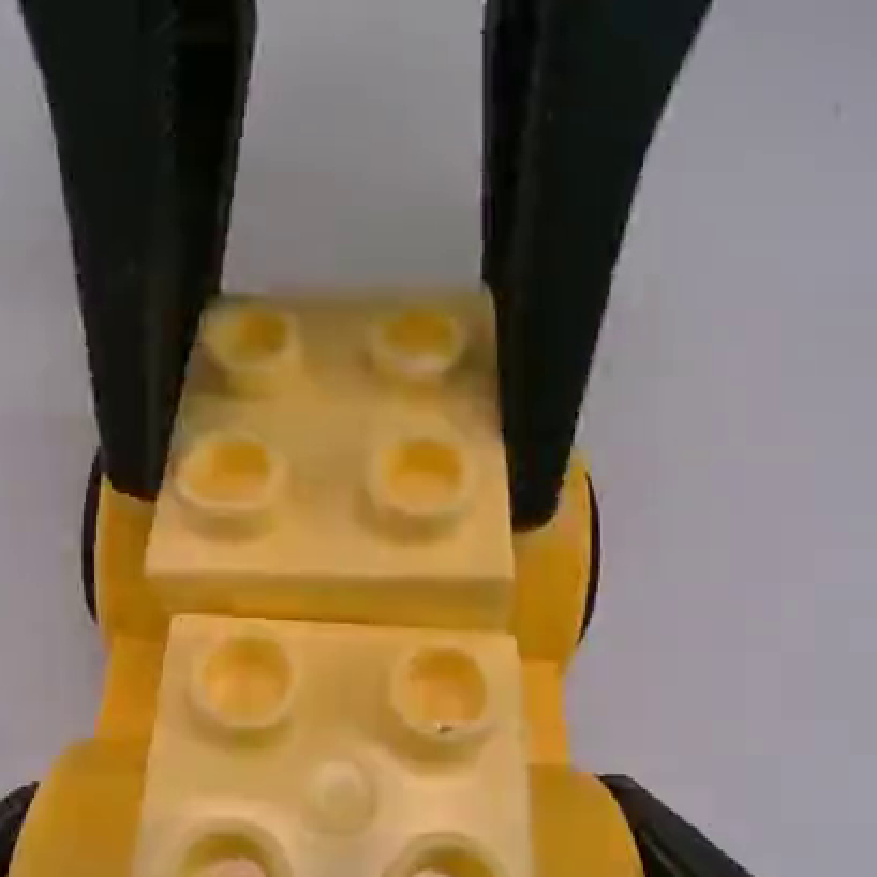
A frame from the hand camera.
> Please find the distance between the yellow brick near (335,869) and the gripper's fingertips.
A) 8.9cm
B) 3.2cm
C) 5.3cm
B)
